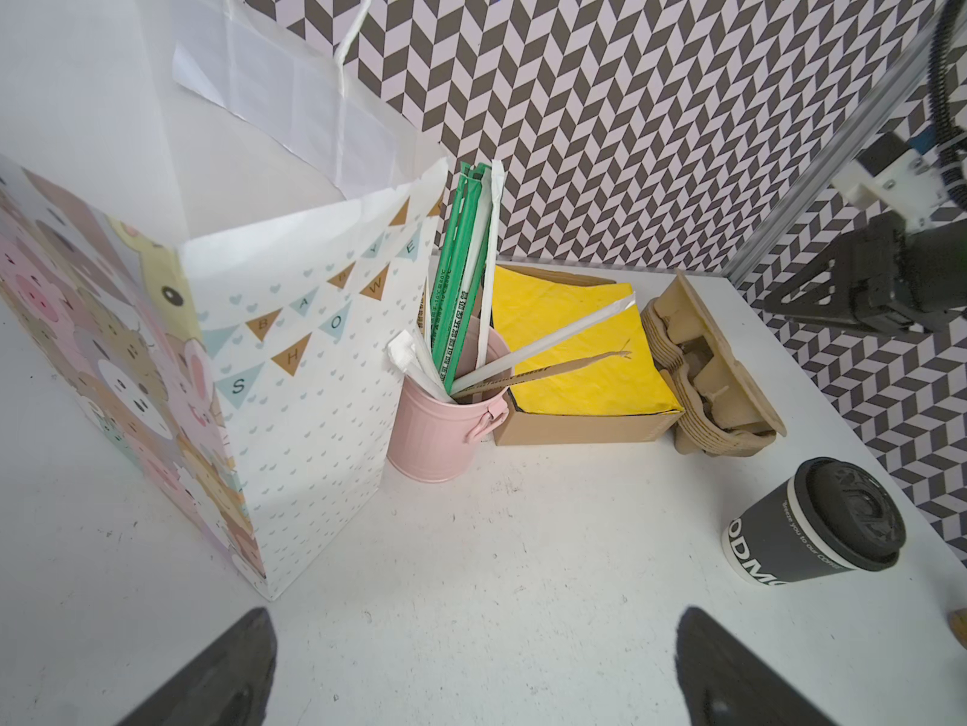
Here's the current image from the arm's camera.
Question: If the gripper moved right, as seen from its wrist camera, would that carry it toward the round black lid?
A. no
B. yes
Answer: B

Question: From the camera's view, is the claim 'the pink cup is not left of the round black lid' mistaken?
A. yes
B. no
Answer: A

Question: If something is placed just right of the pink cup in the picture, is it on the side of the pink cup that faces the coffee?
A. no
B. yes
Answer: B

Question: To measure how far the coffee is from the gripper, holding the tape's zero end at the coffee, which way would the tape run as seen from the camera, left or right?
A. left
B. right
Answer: A

